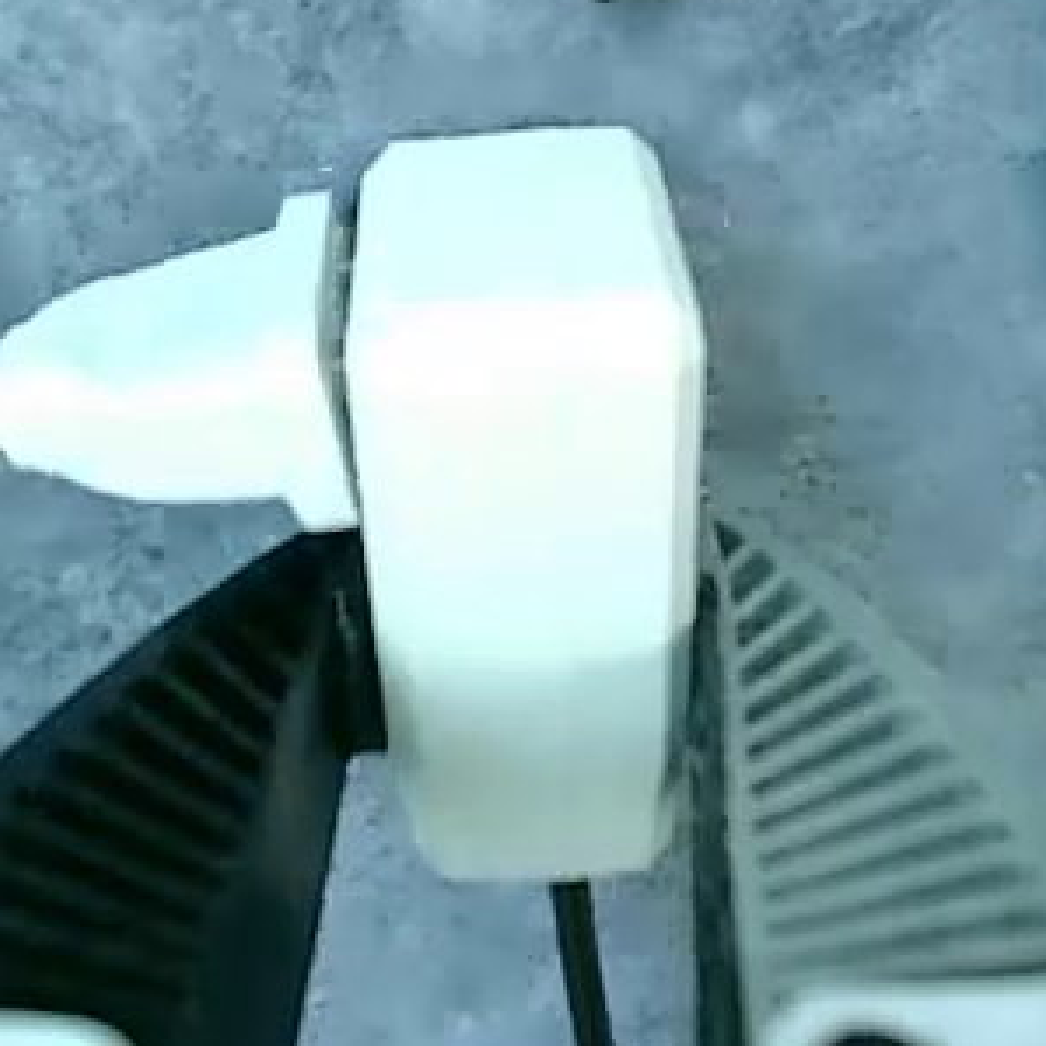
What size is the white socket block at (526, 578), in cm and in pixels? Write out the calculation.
Actual span ~ 5.8 cm
Edge pixels: (526, 134), (526, 879)
Span in pixels = 879 - 134 = 745 px
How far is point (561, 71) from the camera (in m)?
0.112
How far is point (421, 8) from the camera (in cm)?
11.0
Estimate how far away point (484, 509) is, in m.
0.104
